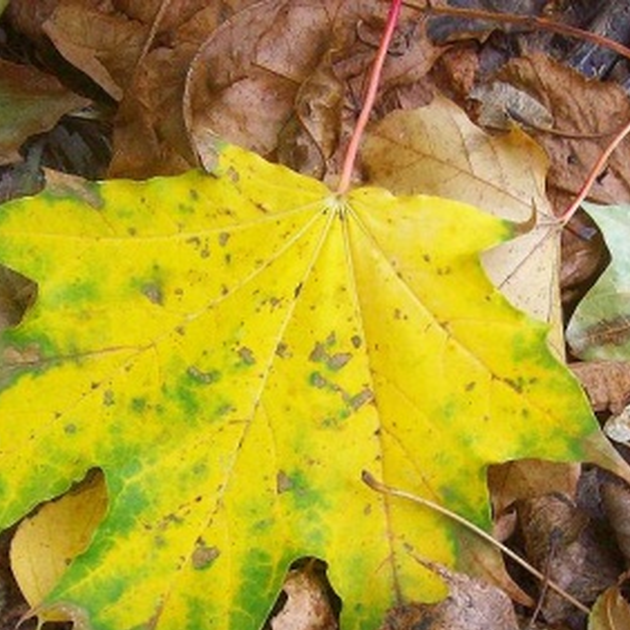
(1) Tell me the distance between the camera and the decaying leaf seen at (242, 407). (Unit: centimeters) Return JSON.
Solution: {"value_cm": 32}
(2) How far is the dry brown leaf seen at (479, 184) from where the picture was taken in centimeters? Return JSON.
Solution: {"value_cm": 35}
(3) how far is it the dry brown leaf seen at (479, 184) to the decaying leaf seen at (242, 407)
(Unit: centimeters) Return JSON.
Solution: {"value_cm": 7}
